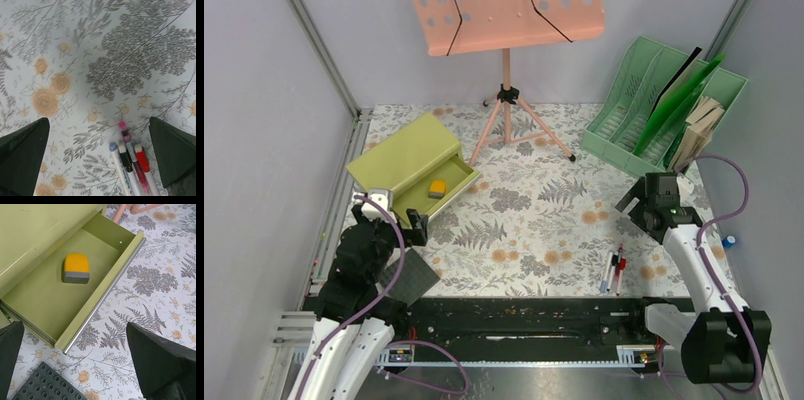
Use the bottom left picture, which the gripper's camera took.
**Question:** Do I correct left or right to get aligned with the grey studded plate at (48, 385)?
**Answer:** The answer is left.

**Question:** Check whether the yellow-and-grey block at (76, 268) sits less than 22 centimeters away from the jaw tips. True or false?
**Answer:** true

